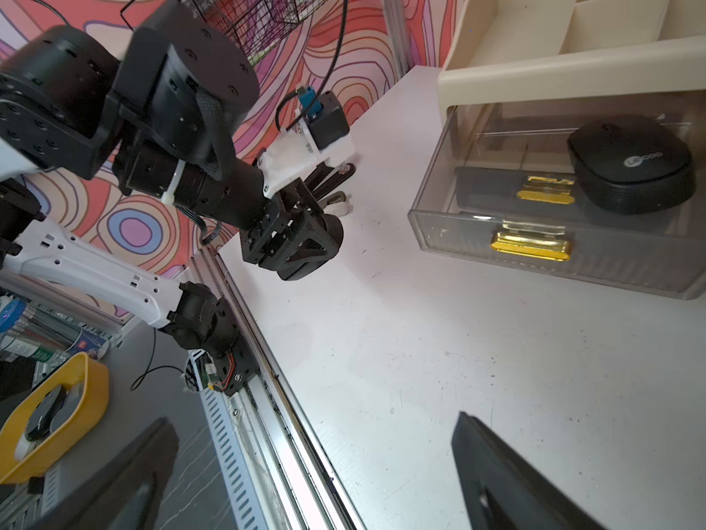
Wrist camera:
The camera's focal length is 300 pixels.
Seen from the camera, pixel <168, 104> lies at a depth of 0.172 metres.
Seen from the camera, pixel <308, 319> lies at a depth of 0.524 metres.
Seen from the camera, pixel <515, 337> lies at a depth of 0.404 metres.
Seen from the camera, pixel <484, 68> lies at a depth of 0.287 metres.
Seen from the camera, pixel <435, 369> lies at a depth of 0.414 metres.
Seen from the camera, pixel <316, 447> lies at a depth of 0.412 metres.
